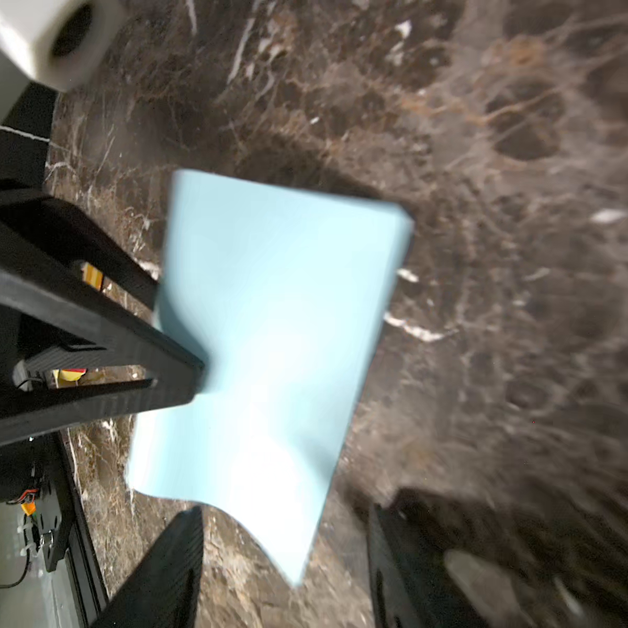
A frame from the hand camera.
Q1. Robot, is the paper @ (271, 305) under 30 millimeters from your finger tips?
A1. No.

